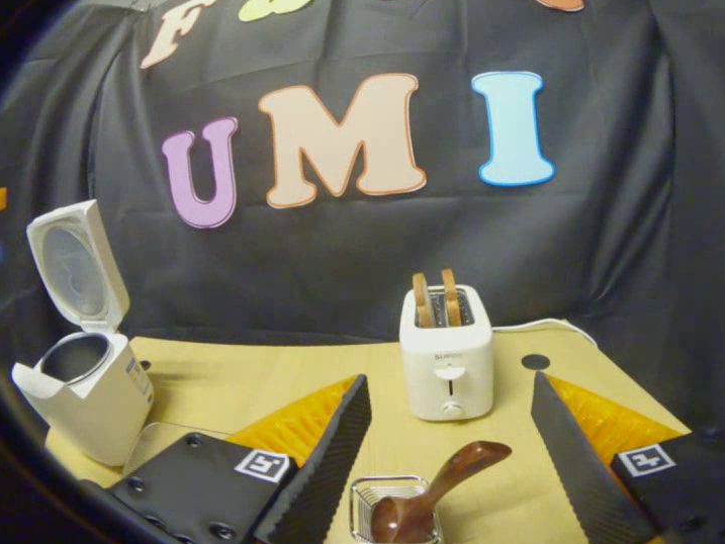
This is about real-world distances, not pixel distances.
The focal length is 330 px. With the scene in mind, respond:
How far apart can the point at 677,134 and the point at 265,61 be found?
1135 millimetres

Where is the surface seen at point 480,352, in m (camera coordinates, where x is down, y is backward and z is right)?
(0.123, -0.401, 0.150)

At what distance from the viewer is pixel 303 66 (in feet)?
2.19

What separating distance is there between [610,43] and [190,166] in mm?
1227

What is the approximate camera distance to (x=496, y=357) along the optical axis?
0.60 m

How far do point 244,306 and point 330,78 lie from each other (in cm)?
71.6

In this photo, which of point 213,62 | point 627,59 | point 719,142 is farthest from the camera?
point 213,62

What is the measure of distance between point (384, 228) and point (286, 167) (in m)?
0.30

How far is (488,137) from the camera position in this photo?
0.65m

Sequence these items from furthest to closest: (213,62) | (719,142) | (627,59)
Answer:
1. (213,62)
2. (627,59)
3. (719,142)

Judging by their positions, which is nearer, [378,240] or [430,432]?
[430,432]

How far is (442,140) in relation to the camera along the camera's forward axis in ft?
2.21

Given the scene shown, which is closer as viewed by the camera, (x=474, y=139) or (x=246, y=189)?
(x=474, y=139)

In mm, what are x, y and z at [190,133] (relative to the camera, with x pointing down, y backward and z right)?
(-412, -761, -524)

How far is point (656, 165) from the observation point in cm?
52.4

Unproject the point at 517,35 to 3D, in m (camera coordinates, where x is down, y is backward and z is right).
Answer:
(-0.677, -0.546, 0.336)

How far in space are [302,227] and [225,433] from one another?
55.4 cm

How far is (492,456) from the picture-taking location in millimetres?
186

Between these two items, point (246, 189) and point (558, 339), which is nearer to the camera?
point (558, 339)

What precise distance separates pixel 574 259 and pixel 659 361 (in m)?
0.48

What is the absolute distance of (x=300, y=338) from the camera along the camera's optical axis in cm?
89.5

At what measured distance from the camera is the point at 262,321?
2.958ft

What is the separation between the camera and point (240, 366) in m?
0.69
